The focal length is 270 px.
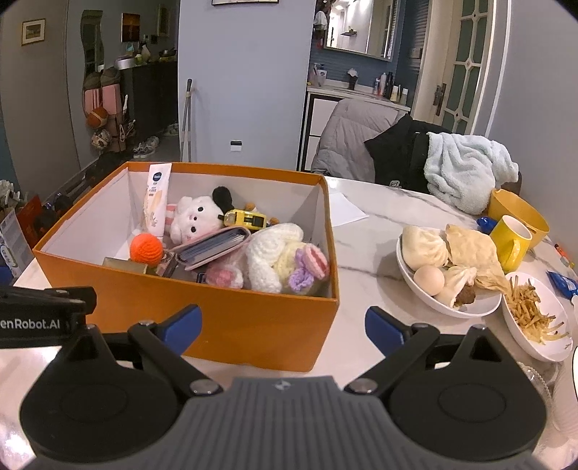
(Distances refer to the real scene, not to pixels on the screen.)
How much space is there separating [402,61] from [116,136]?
2782mm

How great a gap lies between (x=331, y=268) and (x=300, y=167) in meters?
1.931

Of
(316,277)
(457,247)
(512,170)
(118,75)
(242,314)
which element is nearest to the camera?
(242,314)

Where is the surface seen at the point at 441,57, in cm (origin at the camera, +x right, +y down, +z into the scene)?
(108.9, -130.6, 131.5)

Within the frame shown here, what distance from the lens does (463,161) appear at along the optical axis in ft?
1.928

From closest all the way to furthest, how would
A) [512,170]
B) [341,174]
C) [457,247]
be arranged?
[457,247]
[512,170]
[341,174]

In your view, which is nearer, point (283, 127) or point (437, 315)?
point (437, 315)

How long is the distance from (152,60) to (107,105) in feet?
3.274

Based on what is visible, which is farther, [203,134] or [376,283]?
[203,134]

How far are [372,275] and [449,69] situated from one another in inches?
72.54

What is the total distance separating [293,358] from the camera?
234mm

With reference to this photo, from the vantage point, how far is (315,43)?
176.1 centimetres

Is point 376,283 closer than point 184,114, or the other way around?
point 376,283

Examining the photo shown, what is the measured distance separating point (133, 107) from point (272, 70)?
5.508 ft

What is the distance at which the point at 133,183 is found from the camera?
1.180 feet

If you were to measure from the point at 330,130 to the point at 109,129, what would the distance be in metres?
2.394

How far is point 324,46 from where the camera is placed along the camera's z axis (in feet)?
5.824

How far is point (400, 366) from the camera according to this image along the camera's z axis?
65 mm

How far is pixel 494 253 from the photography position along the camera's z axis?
1.158ft

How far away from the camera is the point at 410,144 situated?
67.2 cm

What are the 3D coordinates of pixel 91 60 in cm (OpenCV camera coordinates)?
(-192.0, -182.1, 167.6)

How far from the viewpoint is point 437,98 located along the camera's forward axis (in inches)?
58.87

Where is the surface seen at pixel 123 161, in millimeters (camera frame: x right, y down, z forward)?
(-1692, -871, 2356)
